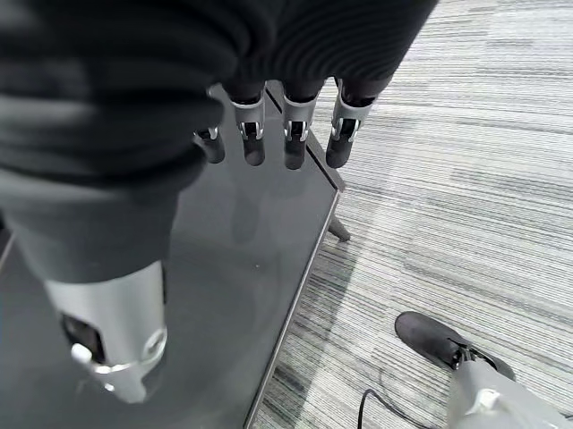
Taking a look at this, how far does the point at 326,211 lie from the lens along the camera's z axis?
0.41m

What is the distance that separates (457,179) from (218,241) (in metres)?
0.59

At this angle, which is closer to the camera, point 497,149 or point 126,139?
point 126,139

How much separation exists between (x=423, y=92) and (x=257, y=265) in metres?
0.67

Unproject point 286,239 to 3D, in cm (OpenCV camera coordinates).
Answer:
(1.9, 1.5, 33.8)

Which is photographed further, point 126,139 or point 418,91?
point 418,91

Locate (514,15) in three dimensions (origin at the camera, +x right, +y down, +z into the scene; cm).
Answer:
(56.8, -49.2, 64.3)

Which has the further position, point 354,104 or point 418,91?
point 418,91

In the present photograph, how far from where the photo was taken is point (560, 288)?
48.0cm

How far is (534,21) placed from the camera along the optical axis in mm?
619

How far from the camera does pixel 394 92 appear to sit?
2.425 feet

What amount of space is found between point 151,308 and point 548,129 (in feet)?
2.58

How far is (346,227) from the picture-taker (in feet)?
2.26

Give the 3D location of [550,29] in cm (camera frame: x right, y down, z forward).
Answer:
(61.2, -43.1, 59.7)

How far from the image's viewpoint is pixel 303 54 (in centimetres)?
6.7

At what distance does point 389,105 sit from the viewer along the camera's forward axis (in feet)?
2.41

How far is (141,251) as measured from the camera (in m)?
0.06

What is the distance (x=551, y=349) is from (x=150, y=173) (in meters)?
0.67

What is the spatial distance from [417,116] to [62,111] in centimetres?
79.7

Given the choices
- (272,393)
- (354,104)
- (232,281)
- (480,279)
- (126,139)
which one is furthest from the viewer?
(272,393)

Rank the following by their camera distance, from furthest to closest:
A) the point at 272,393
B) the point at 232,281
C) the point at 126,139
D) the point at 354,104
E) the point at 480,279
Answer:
the point at 272,393 → the point at 480,279 → the point at 232,281 → the point at 354,104 → the point at 126,139

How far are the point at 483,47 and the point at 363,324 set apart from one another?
27.69 inches

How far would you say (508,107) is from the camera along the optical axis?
60.0 centimetres
